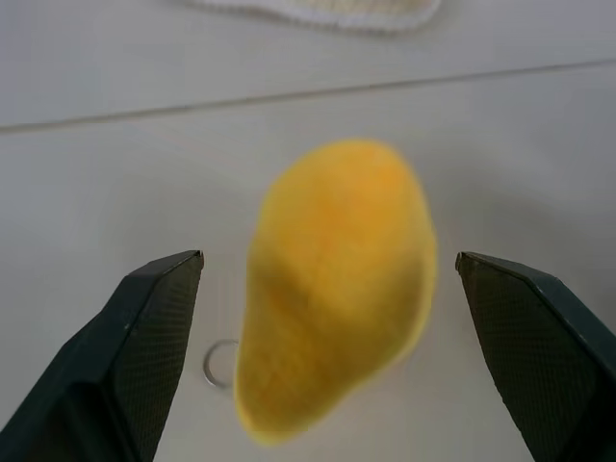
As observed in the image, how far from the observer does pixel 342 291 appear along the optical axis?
10.5 cm

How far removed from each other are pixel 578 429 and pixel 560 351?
0.48 inches

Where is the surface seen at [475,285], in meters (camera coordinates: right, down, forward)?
(0.043, 0.014, 0.097)

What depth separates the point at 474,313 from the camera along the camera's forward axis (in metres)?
0.097

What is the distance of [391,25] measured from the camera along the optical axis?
0.236 m

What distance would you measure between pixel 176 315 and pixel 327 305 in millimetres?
40

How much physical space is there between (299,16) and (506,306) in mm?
235

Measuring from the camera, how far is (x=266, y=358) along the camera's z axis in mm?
106

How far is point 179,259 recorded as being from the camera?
0.304ft

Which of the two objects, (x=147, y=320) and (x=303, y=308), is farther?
(x=303, y=308)

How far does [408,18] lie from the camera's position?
0.773ft

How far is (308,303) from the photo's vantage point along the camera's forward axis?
106mm

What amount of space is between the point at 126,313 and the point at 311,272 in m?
0.054

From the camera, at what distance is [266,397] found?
0.104 m

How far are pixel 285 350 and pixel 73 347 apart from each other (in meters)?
0.055

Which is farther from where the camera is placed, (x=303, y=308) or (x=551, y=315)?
(x=303, y=308)

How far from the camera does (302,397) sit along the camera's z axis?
0.335 feet

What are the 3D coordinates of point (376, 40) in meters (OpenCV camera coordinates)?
(0.043, -0.118, 0.232)

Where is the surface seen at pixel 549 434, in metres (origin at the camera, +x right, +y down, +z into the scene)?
(0.044, 0.037, 0.068)

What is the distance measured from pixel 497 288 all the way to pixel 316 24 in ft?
0.719
